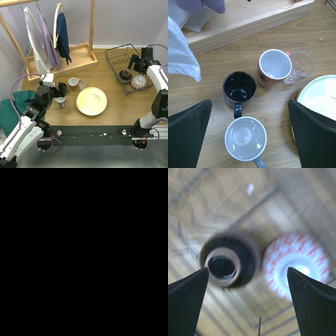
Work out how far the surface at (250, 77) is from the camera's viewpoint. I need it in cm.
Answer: Roughly 26.8 cm
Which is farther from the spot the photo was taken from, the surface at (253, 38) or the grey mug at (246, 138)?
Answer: The surface at (253, 38)
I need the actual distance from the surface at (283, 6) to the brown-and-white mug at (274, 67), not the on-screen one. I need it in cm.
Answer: Roughly 25.6 cm
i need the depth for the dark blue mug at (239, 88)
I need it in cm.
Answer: Roughly 32.2 cm
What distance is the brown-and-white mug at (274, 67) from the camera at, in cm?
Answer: Roughly 33.0 cm
